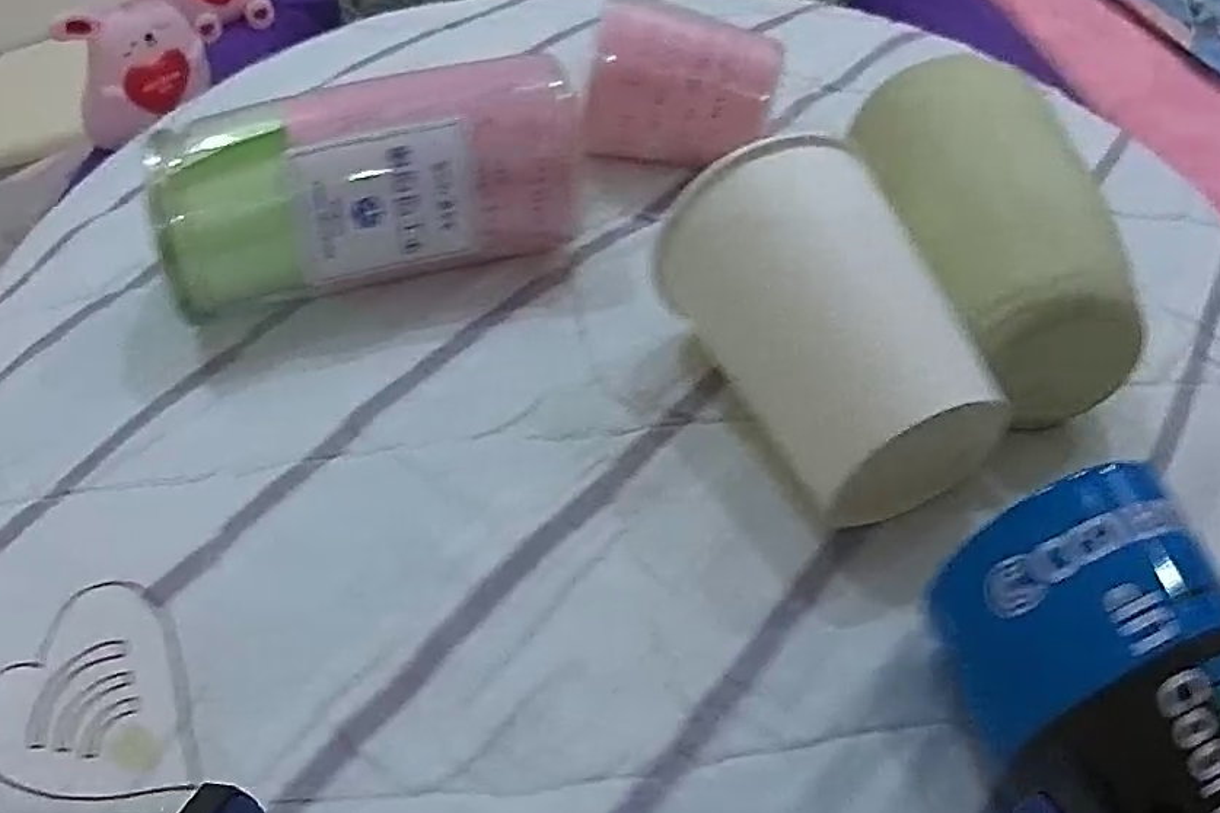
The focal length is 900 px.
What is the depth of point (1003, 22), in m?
0.775
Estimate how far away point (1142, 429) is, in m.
0.250
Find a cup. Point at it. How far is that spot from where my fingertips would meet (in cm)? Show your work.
Where the fingertips would meet: pixel (631, 766), depth ≈ 13.1 cm
Cup: pixel (786, 261), depth ≈ 21.0 cm
Forward = object depth − fingertip depth = 21.0 − 13.1 = 7.9 cm
Right of the fingertips ≈ 3.7 cm
Down from the fingertips ≈ -10.0 cm
Distance = √(forward² + right² + down²) = √(7.9² + 3.7² + (-10.0)²) = 13.3 cm
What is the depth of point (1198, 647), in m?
0.141
